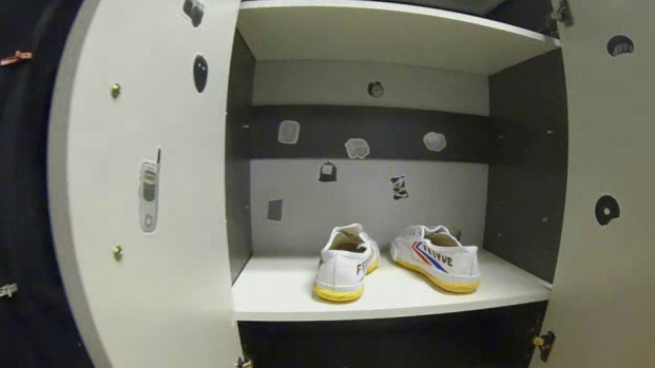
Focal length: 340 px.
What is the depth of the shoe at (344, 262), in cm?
45.3
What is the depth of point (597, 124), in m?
0.34
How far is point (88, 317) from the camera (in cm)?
11.7
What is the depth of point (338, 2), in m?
0.36
